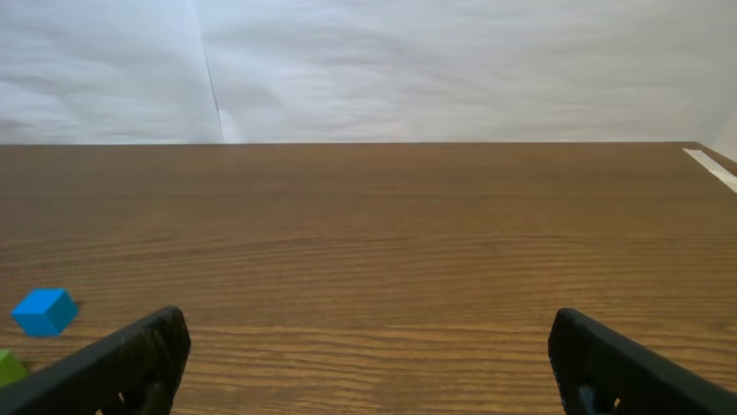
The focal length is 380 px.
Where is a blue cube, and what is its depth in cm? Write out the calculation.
Pixel: (43, 311)
Edge pixels: (29, 294), (64, 329)
Apparent size = sqrt((64 - 29)**2 + (329 - 294)**2) = 49 px
Physical size ~ 4.0 cm
Depth = focal length * physical size / apparent size = 380 * 4.0 / 49 = 31.0 cm
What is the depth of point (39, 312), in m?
0.294
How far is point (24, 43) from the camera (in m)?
0.547
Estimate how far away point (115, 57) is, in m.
0.558
